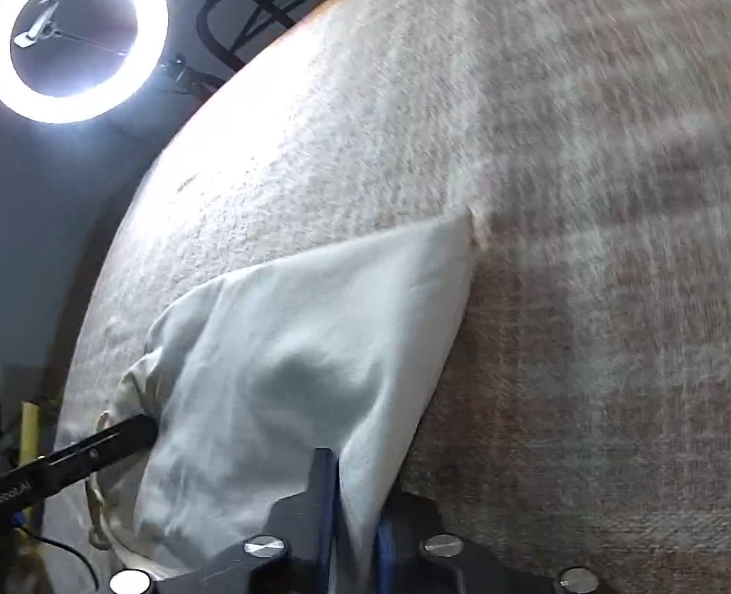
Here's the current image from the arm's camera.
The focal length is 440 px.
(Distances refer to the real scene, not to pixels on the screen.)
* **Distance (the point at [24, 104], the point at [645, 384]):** 0.669 metres
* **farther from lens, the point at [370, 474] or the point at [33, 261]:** the point at [33, 261]
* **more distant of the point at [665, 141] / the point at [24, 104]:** the point at [24, 104]
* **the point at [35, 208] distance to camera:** 1.952 metres
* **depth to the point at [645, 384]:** 0.093 metres
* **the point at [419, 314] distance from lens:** 0.122 metres
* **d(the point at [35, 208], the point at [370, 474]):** 2.698 metres
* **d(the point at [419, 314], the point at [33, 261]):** 2.649 metres
